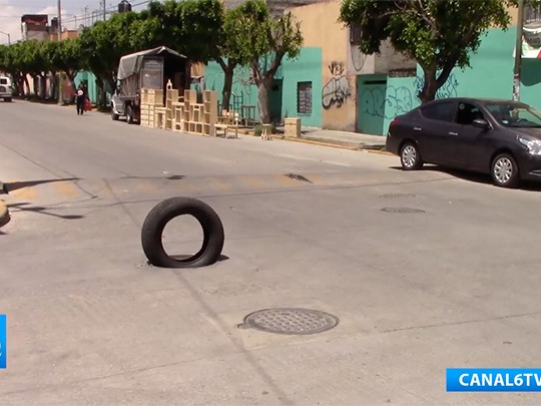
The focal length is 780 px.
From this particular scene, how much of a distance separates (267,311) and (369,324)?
0.87m

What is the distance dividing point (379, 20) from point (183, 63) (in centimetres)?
1565

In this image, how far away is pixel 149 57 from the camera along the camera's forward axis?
35.4 m

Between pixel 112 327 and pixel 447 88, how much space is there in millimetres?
21225

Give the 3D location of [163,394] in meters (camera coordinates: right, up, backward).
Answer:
(-0.64, -1.15, -4.70)

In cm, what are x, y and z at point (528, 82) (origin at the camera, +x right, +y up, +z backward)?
(714, 333, -2184)

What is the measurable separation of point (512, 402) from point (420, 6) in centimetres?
1755

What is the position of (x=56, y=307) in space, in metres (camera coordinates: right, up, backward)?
(-1.80, -0.88, -6.57)

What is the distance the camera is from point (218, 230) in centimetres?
832

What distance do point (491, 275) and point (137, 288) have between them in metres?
3.46

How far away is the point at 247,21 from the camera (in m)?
30.9

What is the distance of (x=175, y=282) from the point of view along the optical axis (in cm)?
747

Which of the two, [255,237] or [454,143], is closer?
[255,237]

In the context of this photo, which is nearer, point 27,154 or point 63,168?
point 63,168

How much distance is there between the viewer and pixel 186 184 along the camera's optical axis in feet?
46.9

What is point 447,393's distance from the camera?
15.5 ft

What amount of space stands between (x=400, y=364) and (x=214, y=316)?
1.70m

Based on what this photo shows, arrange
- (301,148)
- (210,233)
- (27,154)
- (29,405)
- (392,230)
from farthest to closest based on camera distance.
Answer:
(301,148) → (27,154) → (392,230) → (210,233) → (29,405)

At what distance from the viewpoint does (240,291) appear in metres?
7.13

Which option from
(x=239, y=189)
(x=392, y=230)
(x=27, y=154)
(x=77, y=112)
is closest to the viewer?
(x=392, y=230)

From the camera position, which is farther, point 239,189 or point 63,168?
point 63,168

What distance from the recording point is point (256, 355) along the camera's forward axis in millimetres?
5398

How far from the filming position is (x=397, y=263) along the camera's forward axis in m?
8.28
